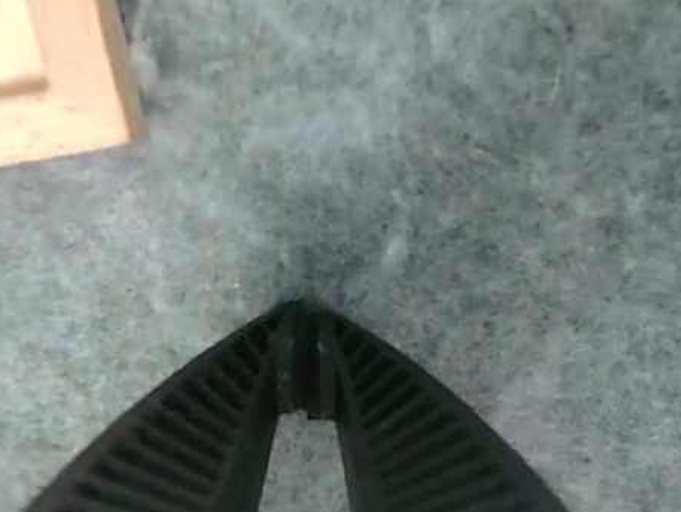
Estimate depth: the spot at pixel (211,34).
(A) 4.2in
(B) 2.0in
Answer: A
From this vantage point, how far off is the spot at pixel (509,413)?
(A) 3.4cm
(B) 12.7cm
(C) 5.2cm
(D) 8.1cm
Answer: B
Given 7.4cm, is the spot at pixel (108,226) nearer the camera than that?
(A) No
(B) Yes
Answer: A
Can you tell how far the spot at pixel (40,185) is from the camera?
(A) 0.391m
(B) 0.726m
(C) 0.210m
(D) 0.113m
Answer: D
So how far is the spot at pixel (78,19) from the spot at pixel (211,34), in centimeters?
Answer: 1.9cm.
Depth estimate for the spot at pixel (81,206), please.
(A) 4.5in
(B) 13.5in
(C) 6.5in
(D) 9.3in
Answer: A
